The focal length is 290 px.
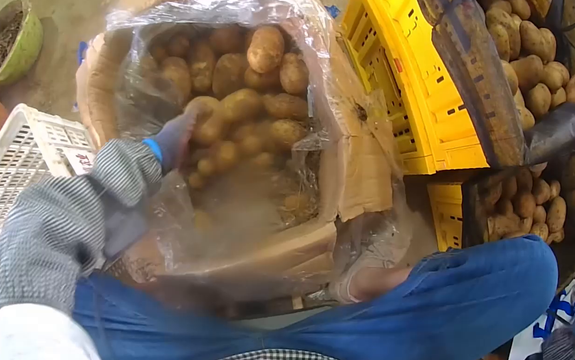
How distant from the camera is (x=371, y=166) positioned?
17.71 inches

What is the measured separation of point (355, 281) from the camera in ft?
1.796

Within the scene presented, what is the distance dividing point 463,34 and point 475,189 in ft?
1.019

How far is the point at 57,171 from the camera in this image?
0.379 metres

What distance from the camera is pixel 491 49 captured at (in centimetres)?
23.8

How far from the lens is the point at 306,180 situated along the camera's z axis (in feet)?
1.856

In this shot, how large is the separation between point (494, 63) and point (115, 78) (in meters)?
0.619

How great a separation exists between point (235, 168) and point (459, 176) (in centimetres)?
48.0

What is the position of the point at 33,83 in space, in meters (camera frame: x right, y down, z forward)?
(-0.922, -0.365, 0.695)

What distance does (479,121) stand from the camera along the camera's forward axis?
296 millimetres

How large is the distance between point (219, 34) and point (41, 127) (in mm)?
427

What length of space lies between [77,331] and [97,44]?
49.3cm

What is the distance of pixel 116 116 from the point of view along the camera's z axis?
0.462 meters

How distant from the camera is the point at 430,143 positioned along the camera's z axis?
45.3 cm

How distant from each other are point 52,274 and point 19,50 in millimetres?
915

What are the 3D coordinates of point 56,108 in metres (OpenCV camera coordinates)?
(-0.744, -0.239, 0.683)

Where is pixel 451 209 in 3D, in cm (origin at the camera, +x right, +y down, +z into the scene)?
(40.0, 6.9, 60.7)

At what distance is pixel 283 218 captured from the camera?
1.840 feet
